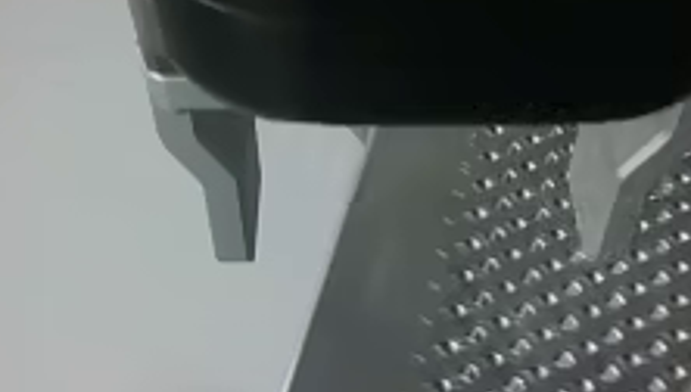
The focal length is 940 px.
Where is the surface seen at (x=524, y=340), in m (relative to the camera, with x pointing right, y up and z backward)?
(0.081, -0.065, -0.425)

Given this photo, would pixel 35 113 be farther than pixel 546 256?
Yes

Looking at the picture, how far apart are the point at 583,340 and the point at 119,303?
0.21 m

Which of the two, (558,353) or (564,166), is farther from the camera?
(564,166)

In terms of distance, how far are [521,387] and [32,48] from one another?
31.8 centimetres

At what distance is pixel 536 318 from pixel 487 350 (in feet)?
0.10

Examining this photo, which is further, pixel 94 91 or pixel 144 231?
pixel 94 91

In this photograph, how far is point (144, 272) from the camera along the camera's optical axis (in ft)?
1.41

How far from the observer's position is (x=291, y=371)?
40.2 centimetres

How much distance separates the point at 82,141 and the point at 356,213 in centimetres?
14.5

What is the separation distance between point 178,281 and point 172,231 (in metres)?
0.03

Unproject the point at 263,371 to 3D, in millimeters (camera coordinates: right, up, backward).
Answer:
(-35, -75, -401)

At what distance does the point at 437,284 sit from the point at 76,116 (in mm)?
207

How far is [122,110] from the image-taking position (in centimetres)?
50.0

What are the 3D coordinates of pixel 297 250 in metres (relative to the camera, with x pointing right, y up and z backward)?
(-0.023, -0.026, -0.449)

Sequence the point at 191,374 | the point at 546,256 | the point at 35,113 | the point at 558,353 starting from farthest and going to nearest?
the point at 35,113 → the point at 546,256 → the point at 558,353 → the point at 191,374

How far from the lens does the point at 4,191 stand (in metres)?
0.45

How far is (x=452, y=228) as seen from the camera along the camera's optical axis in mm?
459

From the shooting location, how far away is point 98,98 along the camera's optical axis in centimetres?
50.3

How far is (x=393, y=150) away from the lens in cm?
48.7

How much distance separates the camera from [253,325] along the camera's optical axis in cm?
41.7

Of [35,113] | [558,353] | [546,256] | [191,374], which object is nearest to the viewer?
[191,374]

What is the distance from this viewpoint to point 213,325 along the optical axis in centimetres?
41.4
